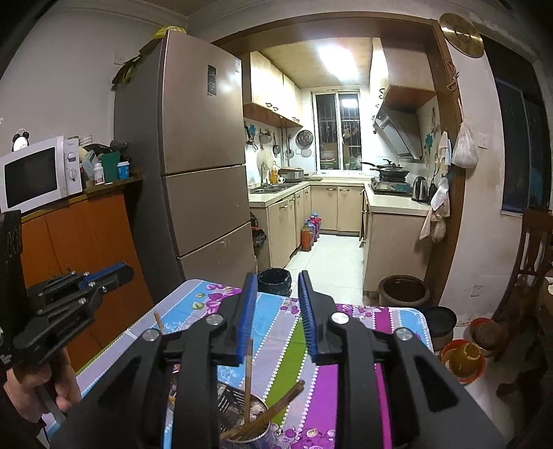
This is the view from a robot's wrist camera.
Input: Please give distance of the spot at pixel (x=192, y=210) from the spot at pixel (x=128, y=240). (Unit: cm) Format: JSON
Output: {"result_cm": 35.9}
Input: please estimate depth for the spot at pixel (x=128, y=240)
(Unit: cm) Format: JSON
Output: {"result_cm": 81.6}
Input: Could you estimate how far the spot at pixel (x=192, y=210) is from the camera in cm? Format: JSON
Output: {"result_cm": 87.2}
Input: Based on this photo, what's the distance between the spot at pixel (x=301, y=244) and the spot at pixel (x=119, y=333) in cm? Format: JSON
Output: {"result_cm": 224.6}
